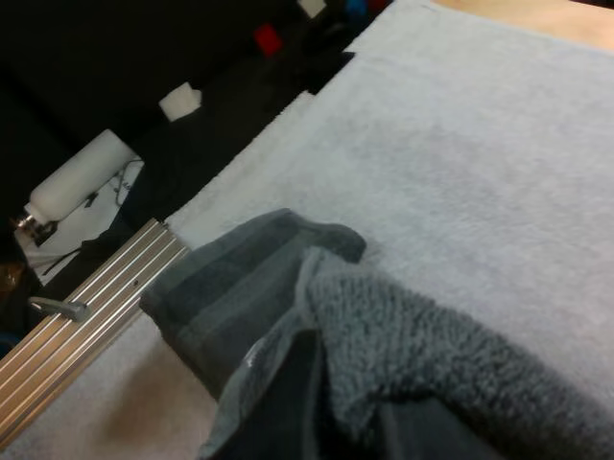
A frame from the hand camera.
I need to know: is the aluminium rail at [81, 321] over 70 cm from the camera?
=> no
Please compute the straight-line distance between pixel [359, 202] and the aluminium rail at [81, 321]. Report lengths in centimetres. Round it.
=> ~29 cm
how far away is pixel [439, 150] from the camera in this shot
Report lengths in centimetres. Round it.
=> ~56 cm
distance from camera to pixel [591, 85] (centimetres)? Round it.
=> ~54 cm
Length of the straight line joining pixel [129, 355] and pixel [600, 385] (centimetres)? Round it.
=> ~39 cm
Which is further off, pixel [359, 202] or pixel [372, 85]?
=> pixel [372, 85]
